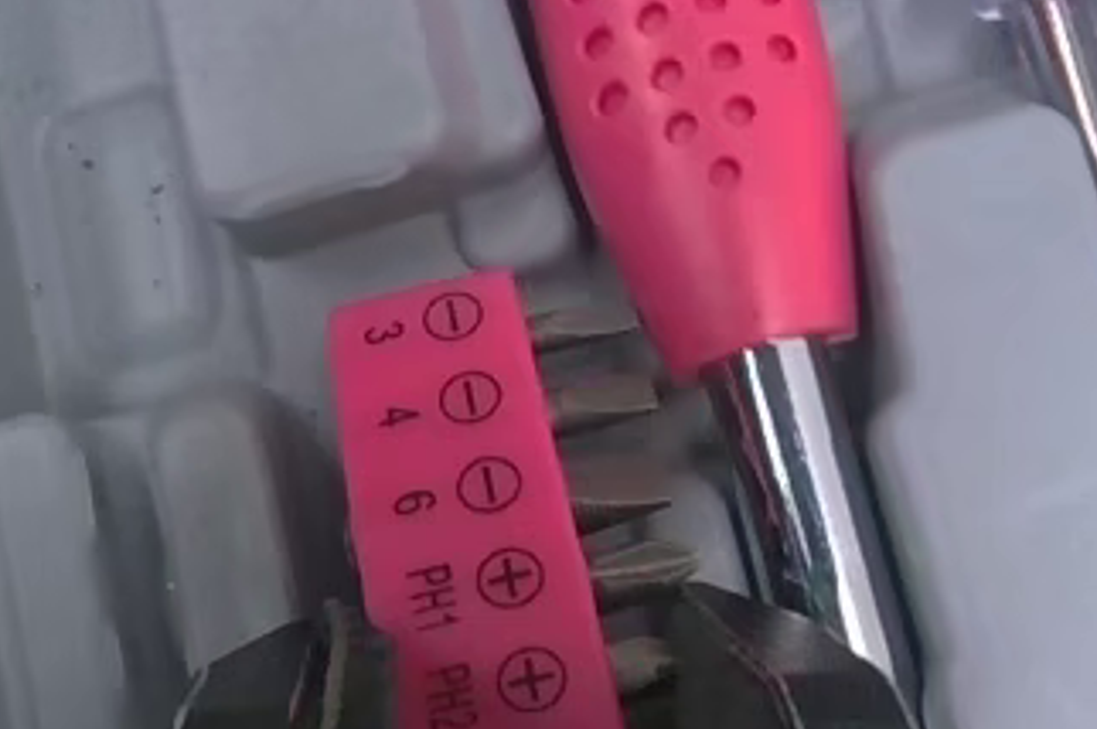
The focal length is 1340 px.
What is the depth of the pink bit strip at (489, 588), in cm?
9.6
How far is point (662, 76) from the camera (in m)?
0.106
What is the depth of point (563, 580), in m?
0.094
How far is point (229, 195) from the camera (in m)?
0.111
